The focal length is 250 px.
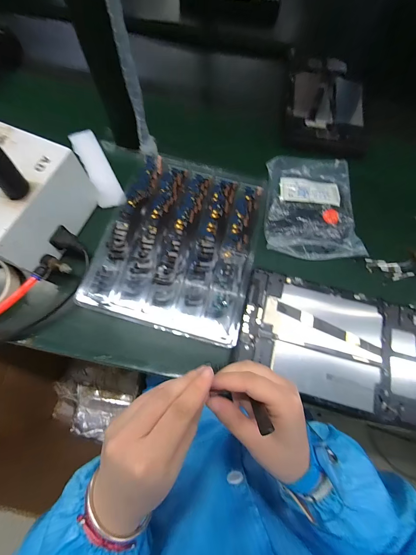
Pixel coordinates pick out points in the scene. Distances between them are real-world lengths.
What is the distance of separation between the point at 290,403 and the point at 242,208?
0.29m

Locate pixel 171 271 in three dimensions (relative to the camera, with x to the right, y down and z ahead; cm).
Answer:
(-5.2, -0.9, 34.8)

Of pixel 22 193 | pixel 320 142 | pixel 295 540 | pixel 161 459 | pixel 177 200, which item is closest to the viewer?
pixel 161 459

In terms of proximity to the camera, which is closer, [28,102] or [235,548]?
[235,548]

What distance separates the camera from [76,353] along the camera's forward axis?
330 mm

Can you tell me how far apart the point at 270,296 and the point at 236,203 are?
0.16m

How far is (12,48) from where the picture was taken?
484 millimetres

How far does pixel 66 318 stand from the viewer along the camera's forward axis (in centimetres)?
35.8

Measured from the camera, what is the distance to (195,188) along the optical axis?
400 millimetres

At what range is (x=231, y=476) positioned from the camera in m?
0.30

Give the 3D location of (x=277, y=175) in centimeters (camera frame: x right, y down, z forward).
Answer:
(11.3, -16.6, 40.2)

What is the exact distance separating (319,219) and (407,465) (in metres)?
1.18

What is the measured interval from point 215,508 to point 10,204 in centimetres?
40.2

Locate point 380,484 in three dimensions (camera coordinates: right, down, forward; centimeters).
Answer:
(16.2, 19.5, 24.0)

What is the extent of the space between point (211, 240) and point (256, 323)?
0.14 meters

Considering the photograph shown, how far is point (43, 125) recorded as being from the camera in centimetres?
42.4

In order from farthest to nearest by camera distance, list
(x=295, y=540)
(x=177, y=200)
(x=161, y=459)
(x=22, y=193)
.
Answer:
1. (x=177, y=200)
2. (x=22, y=193)
3. (x=295, y=540)
4. (x=161, y=459)

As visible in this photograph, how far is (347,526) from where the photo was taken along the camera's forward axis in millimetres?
224

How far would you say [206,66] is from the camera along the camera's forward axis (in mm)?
910

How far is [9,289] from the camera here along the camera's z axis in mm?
330

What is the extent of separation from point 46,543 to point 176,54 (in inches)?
48.77

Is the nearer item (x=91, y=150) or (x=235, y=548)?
(x=235, y=548)
